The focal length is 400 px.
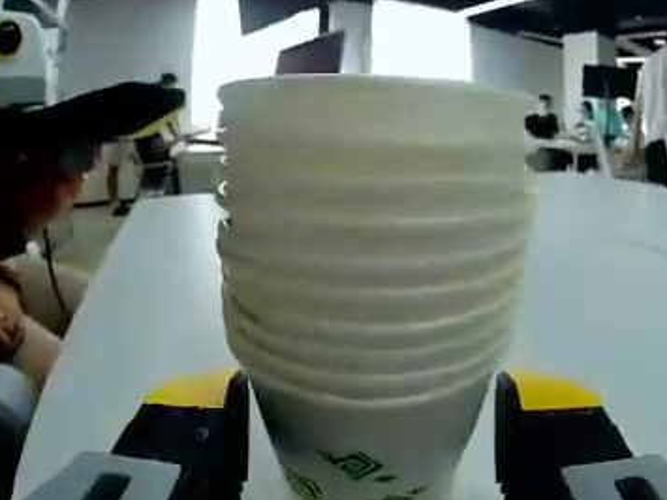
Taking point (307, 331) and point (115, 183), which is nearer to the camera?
point (307, 331)

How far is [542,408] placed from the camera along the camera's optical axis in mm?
83

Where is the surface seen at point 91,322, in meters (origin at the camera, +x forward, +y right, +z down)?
(0.257, -0.182, 0.060)

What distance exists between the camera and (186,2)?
4140 mm

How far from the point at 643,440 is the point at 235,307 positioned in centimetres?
18.6

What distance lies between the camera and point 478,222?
0.219 feet

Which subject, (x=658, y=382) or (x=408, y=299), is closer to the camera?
(x=408, y=299)

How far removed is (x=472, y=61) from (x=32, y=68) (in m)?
6.258

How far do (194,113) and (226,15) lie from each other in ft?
4.395

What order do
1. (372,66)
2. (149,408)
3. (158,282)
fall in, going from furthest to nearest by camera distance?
(372,66)
(158,282)
(149,408)

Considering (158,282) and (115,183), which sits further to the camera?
(115,183)

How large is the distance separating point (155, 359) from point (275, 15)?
3.396 ft

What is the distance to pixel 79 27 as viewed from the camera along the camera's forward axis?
12.343ft

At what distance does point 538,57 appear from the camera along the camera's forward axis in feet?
17.703

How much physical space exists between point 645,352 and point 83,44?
565.3 centimetres

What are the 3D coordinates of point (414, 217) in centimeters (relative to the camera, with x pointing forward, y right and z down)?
(6.5, 1.3, -0.5)

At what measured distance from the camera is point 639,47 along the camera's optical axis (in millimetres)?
4394

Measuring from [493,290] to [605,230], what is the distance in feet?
1.685

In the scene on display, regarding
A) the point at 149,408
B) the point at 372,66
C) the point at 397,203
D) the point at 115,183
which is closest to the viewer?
the point at 397,203

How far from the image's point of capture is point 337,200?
0.066 m

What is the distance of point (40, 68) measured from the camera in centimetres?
17.8

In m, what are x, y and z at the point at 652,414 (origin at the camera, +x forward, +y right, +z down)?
(0.141, 0.158, 0.092)

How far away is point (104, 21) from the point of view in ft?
12.638
